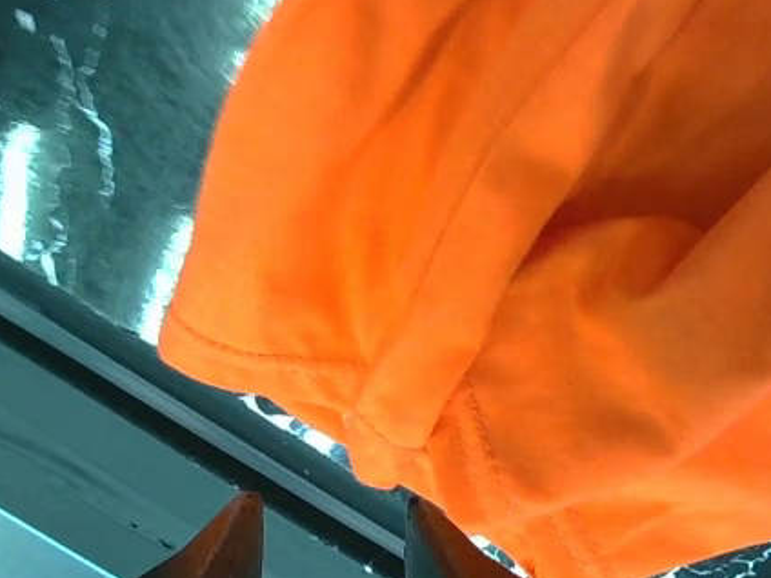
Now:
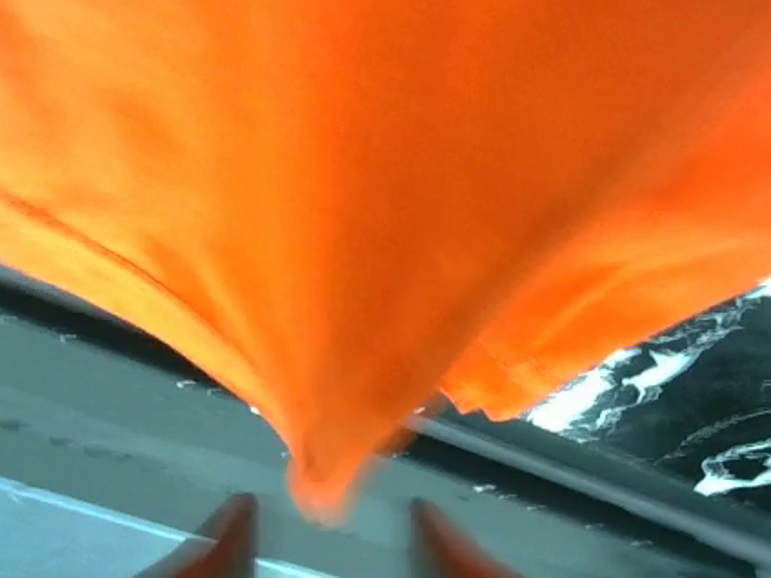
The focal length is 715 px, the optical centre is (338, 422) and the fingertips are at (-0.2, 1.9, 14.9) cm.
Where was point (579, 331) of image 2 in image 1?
[640, 548]
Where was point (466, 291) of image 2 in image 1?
[553, 495]
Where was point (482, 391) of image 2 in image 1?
out of view
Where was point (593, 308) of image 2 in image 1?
[653, 532]
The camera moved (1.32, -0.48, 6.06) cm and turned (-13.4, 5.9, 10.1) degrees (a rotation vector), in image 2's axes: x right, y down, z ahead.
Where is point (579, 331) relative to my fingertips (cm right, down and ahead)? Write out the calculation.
Same point in image 1: (640, 548)
Lens distortion: too large to triangulate
Estimated depth ≈ 16.5 cm
Right of the camera = (x − centre x) × depth ÷ focal length = (579 − 338) × 16.5 ÷ 715 = 5.6 cm
Down from the camera = (y − centre y) × depth ÷ focal length = (331 − 422) × 16.5 ÷ 715 = -2.1 cm
From the fingertips = (right, down, depth) − fingertips = (5.6, -2.1, 16.5) − (-0.2, 1.9, 14.9) = (5.8, -4.0, 1.6) cm
If I closed now, would that point be between the fingertips? no
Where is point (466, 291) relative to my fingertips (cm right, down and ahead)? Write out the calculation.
Same point in image 1: (553, 495)
Lens distortion: small
Without the rotation = (553, 495) rotated by (13.4, -5.9, -10.1) degrees = (471, 296)
Shift in x = 471 − 466 = 5 px, too small to triangulate
Estimated depth ≈ 14.5 cm
Right of the camera = (x − centre x) × depth ÷ focal length = (466 − 338) × 14.5 ÷ 715 = 2.6 cm
Down from the camera = (y − centre y) × depth ÷ focal length = (291 − 422) × 14.5 ÷ 715 = -2.7 cm
From the fingertips = (right, down, depth) − fingertips = (2.6, -2.7, 14.5) − (-0.2, 1.9, 14.9) = (2.8, -4.6, -0.4) cm
If I closed now, would that point be between the fingertips? no
